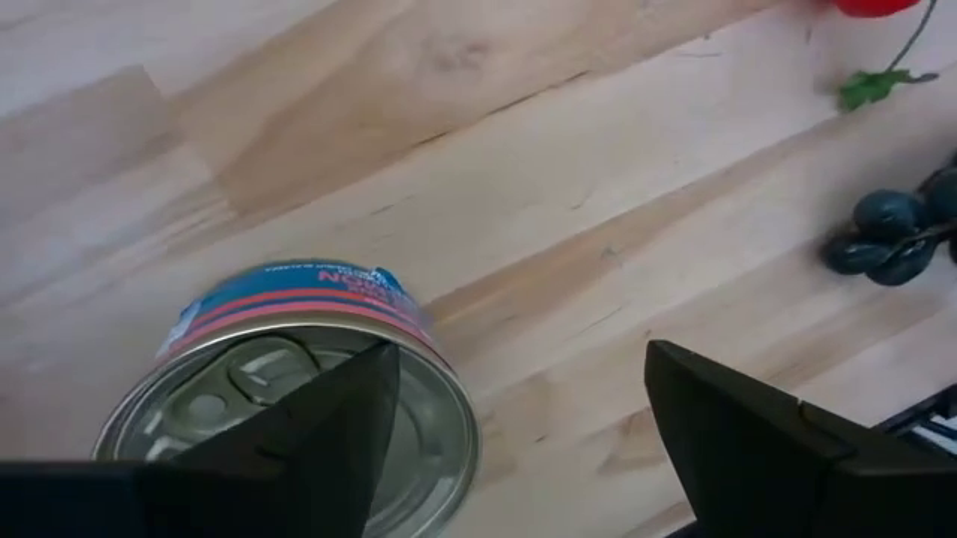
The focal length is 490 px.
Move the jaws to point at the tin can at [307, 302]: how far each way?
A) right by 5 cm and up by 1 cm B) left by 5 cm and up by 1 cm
B
